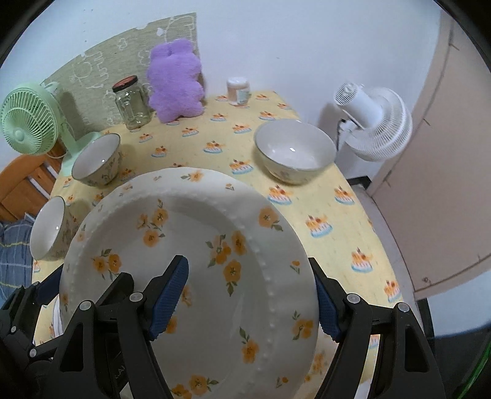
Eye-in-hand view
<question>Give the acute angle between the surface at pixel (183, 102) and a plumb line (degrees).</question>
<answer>7 degrees</answer>
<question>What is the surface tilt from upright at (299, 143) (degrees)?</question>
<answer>38 degrees</answer>
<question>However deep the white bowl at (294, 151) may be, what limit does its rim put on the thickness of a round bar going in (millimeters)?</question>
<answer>119mm</answer>
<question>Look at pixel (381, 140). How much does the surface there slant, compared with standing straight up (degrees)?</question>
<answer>29 degrees</answer>
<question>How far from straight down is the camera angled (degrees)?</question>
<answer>34 degrees</answer>
